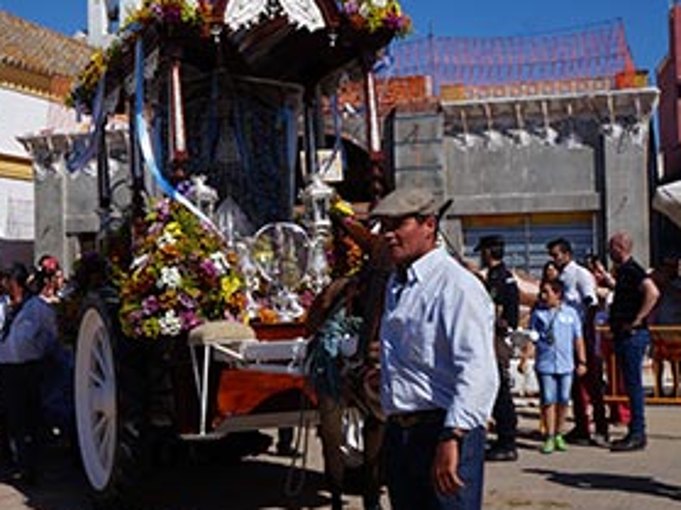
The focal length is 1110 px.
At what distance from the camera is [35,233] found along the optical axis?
22.1m

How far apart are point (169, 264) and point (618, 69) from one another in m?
14.8

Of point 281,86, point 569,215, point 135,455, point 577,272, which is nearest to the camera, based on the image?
point 135,455

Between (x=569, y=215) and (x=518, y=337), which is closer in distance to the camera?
(x=518, y=337)

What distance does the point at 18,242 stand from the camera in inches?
872

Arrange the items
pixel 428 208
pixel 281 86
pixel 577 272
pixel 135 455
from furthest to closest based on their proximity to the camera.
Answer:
pixel 577 272, pixel 281 86, pixel 135 455, pixel 428 208

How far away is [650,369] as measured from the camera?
14774 millimetres

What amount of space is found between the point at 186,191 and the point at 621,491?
3967 mm

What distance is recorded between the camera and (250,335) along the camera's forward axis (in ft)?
21.2

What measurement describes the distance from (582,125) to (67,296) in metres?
12.5

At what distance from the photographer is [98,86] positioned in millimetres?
8456

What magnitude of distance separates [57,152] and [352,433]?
16197 millimetres

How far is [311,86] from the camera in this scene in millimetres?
8993

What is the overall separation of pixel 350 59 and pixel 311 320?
2977 millimetres

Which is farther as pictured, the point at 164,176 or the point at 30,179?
the point at 30,179

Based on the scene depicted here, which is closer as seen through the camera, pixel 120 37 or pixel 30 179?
pixel 120 37

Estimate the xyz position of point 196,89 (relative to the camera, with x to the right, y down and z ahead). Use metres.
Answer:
(-1.15, -1.31, 8.79)

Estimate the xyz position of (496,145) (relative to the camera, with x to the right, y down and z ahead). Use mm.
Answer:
(2699, -1902, 19720)

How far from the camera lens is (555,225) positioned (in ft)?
64.6

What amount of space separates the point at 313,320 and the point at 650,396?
28.7ft

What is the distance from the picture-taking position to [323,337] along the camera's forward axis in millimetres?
5713

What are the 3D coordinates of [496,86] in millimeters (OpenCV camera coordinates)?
(2740, -2970, 20089)

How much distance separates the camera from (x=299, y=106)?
902cm
